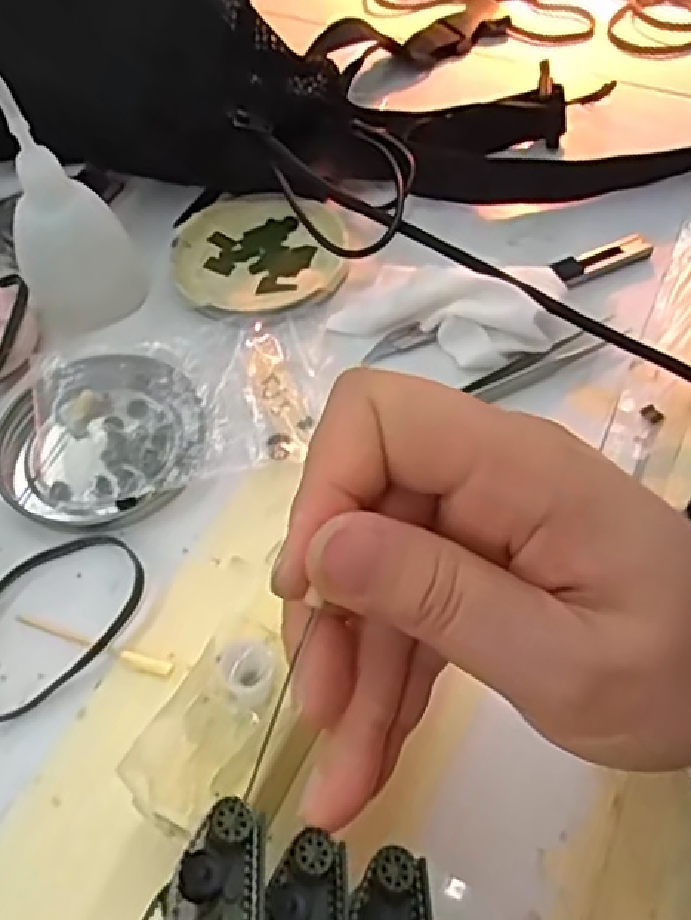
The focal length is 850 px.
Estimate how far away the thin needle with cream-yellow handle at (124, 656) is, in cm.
28.0
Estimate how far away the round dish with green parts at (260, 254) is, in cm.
38.6
